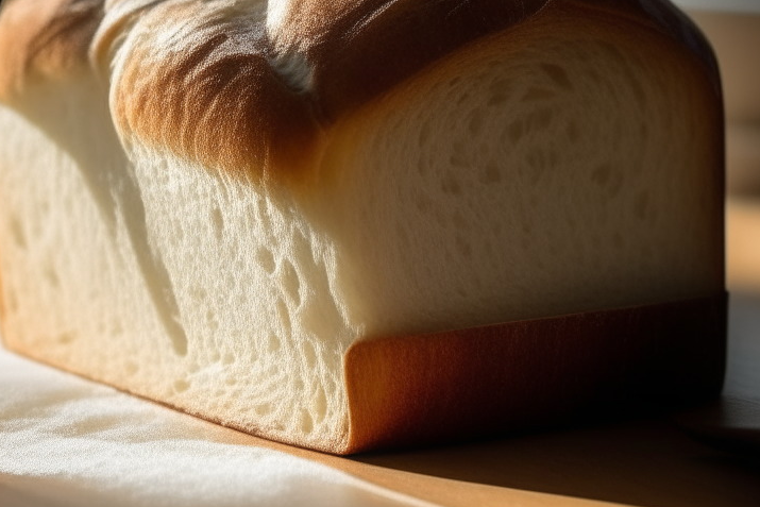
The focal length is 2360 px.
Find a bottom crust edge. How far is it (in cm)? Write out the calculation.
Pixel: (532, 373)
Edges: (349, 400), (725, 343)
Size in pixels = √((725 - 349)² + (400 - 343)²) = 380 px
Real size ≈ 9.5 cm
Distance from the camera = focal length · real size / size in pixels = 2360 · 9.5 / 380 = 59.0 cm
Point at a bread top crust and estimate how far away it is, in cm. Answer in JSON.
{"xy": [298, 29], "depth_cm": 59.0}
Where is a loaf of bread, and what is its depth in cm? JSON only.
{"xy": [358, 182], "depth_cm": 57.6}
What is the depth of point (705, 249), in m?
0.64
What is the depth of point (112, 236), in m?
0.66
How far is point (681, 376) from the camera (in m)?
0.62
